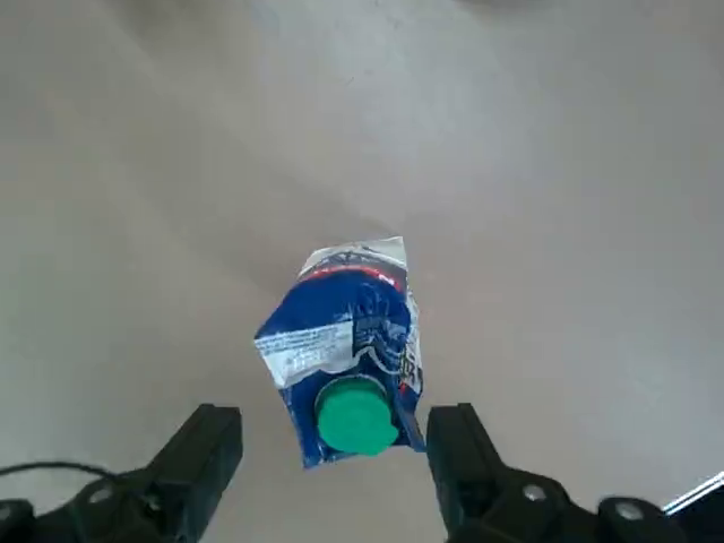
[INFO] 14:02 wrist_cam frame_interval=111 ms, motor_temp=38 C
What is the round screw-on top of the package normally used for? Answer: It closes the package and can be taken off to pour out what's inside.
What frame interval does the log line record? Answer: The log line records a frame interval of 111 ms.
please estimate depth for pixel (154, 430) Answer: 38.3 centimeters or so.
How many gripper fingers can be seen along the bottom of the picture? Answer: Two
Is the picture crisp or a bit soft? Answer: A bit soft and grainy
